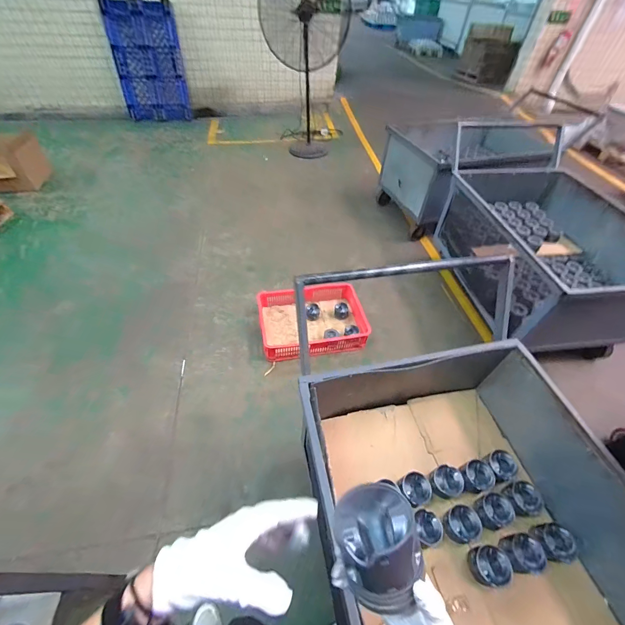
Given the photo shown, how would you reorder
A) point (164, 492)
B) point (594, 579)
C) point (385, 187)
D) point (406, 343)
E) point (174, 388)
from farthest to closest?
1. point (385, 187)
2. point (406, 343)
3. point (174, 388)
4. point (164, 492)
5. point (594, 579)

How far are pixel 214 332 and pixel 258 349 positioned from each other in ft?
0.975

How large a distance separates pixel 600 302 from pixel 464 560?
1.199 metres

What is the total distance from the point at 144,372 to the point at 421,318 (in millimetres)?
1642

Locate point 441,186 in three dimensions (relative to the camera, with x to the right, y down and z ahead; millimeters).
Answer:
(854, -835, 1980)

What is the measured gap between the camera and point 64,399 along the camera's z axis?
1.463 m

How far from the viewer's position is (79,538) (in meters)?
1.076

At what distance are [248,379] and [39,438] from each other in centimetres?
96.5

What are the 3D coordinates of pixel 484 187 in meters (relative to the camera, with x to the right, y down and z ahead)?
(1.134, -0.821, 1.968)

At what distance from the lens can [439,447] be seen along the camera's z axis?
1.051 meters

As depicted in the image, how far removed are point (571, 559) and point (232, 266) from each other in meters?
2.188

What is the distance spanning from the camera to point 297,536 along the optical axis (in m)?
0.361

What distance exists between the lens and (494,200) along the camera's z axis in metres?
2.000

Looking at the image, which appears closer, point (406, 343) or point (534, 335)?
point (534, 335)

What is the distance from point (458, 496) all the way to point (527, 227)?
5.500 ft

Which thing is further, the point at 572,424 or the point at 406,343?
the point at 406,343

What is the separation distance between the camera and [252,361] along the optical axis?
166.5 cm

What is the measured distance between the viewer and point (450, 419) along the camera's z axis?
1134 millimetres

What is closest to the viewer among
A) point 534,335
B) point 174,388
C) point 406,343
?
point 534,335

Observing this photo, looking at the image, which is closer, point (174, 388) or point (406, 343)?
point (174, 388)

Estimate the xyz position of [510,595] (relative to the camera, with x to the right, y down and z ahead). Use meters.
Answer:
(0.536, 0.763, 0.807)

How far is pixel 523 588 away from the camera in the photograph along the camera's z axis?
82.1 centimetres

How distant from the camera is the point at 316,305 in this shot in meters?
1.884
